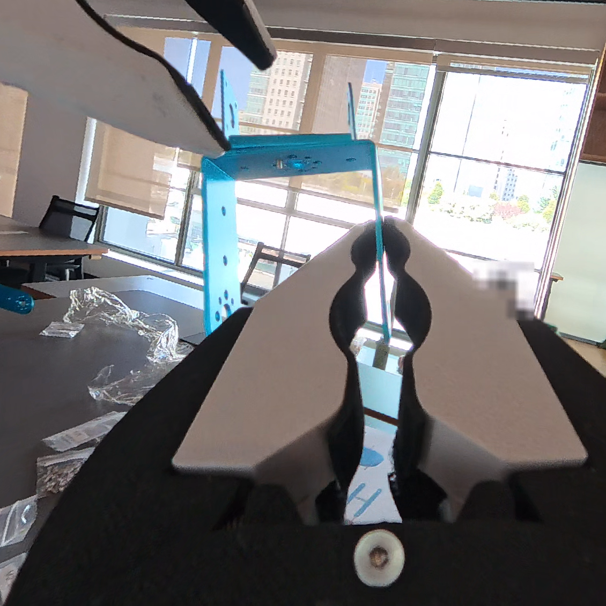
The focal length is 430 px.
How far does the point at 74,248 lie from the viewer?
2973mm

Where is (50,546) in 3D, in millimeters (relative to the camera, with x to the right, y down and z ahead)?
(-30, 30, 66)

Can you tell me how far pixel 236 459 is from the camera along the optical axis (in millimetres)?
71

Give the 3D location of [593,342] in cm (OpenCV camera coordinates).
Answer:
(191.8, 25.4, 255.0)

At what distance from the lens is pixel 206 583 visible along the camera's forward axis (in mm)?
55

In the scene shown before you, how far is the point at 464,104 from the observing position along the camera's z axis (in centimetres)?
325.5

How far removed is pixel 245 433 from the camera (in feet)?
0.243

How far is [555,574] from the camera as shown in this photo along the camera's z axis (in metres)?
0.047

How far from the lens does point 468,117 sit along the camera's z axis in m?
3.254

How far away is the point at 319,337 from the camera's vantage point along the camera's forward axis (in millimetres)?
89

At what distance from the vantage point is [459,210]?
3423 millimetres
